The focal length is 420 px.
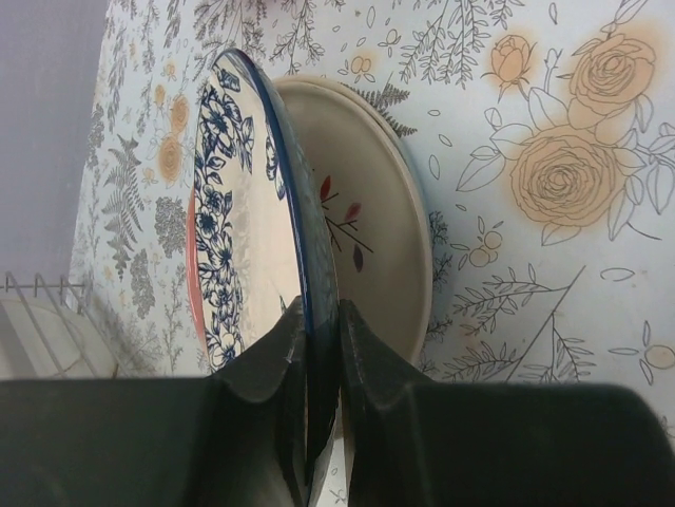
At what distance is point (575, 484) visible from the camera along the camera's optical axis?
0.094 feet

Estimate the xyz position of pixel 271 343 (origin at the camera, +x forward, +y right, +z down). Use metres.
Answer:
(0.098, -0.014, 0.020)

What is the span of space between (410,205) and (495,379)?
0.092m

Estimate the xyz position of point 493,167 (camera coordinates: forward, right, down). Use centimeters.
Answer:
(18.6, 7.4, -4.1)

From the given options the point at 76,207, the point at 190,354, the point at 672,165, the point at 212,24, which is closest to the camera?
the point at 672,165

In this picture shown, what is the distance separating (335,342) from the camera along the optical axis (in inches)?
4.80

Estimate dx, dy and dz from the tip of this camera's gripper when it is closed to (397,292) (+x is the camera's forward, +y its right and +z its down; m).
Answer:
(0.046, 0.033, -0.002)

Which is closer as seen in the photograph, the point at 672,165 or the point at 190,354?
the point at 672,165

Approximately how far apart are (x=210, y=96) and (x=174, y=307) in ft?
0.748

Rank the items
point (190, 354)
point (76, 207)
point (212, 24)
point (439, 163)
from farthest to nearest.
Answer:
point (76, 207)
point (190, 354)
point (212, 24)
point (439, 163)

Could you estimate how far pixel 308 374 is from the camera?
0.365ft

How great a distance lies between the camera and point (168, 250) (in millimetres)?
383

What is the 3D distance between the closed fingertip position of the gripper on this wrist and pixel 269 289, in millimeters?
88

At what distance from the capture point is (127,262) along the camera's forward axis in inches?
17.43

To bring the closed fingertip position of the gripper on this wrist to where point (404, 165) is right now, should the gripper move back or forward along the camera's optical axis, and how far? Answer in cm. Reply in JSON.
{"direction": "forward", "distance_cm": 4.0}

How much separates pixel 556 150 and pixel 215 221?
0.196 meters

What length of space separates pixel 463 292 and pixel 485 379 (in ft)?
0.142

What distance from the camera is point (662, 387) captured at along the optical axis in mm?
153

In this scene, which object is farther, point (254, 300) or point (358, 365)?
point (254, 300)

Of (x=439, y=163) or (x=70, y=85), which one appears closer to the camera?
(x=439, y=163)

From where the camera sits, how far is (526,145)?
176 millimetres

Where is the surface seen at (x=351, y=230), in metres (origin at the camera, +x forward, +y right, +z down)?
(0.214, 0.012, -0.014)

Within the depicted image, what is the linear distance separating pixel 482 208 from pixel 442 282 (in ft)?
0.136

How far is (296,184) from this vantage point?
11.6 cm

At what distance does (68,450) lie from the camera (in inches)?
1.19

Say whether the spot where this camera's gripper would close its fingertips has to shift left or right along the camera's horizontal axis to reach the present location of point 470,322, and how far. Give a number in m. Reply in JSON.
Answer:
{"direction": "right", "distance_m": 0.070}

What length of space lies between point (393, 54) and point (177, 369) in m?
0.329
